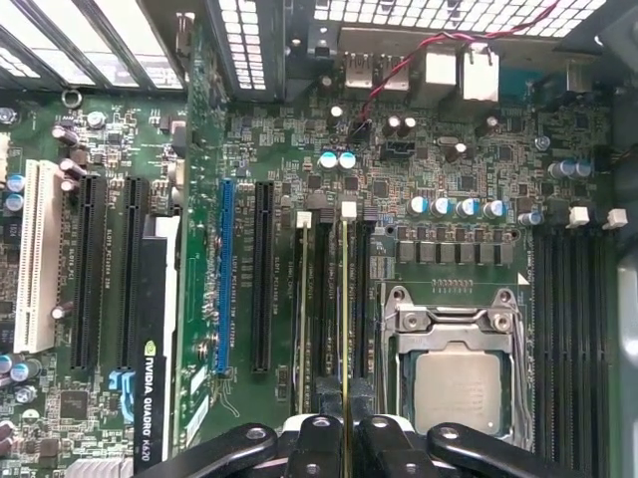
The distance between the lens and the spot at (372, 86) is 19 centimetres.
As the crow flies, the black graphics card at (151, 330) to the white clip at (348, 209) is 10 centimetres.
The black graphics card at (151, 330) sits 12 centimetres from the camera.
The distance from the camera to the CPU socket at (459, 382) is 19 centimetres.
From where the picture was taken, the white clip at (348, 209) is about 18 centimetres away.
